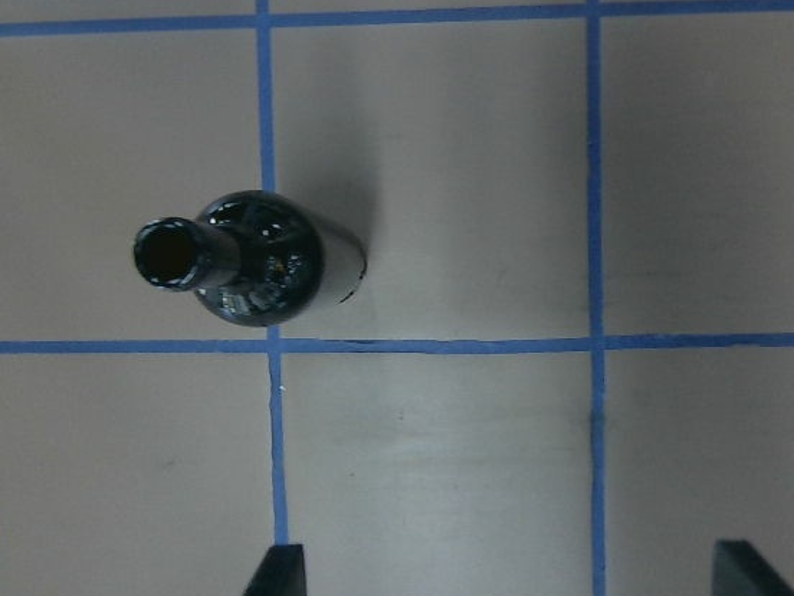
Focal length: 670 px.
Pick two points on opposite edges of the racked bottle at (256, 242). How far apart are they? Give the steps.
Real size ≈ 6.8 cm
Opposite edges: (221, 316), (278, 196)
Size in pixels = √((278 − 221)² + (316 − 196)²) = 133 px
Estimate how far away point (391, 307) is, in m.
0.497
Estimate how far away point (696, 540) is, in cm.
50.0
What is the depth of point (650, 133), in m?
0.481
